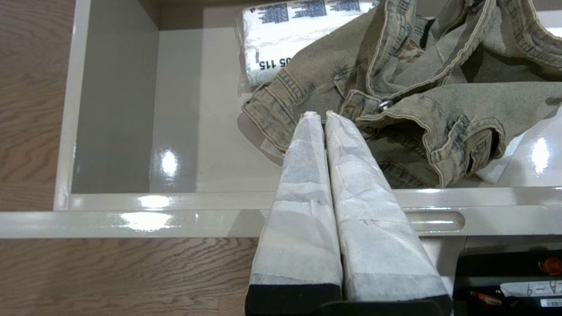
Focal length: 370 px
The surface at (320,87) nearer to the lens than the surface at (376,62)? (yes/no)
No

Camera-to-surface at (558,10) range? Report lengths in meters.
0.480 m

Distance of the surface at (240,220) from the lens? Report lengths in meters.
0.249 m

